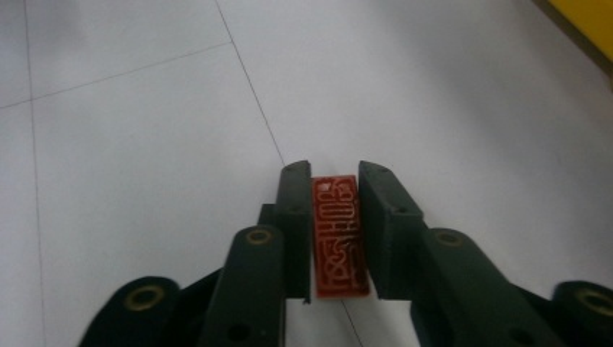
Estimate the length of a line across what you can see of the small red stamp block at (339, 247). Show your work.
Real size ≈ 3.6 cm
Opposite edges: (335, 176), (343, 297)
Apparent size = √((343 - 335)² + (297 - 176)²) = 121 px
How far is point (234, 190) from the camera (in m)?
0.121
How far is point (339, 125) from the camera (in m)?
0.134
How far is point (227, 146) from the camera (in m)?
0.129
